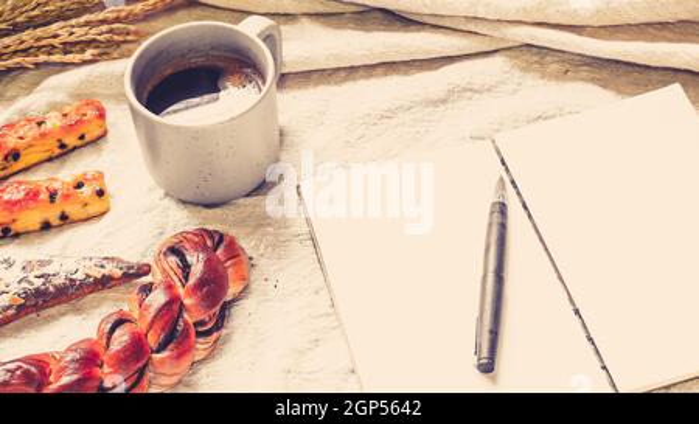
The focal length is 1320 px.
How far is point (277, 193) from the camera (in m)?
0.783
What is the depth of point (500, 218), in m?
0.741
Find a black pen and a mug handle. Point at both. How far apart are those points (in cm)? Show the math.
Black pen: at (491, 283), depth ≈ 72.1 cm
Mug handle: at (266, 36), depth ≈ 76.9 cm
Gap in the image plane ≈ 18.9 cm
Depth gap = 76.9 − 72.1 = 4.8 cm
Straight-line distance = √(gap in the image plane² + depth gap²) = √(18.9² + 4.8²) = 19.5 cm
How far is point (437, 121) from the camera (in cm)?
81.7
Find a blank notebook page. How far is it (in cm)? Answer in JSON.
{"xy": [441, 294], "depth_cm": 72.9}
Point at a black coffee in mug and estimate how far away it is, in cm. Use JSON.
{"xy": [202, 87], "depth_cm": 76.1}
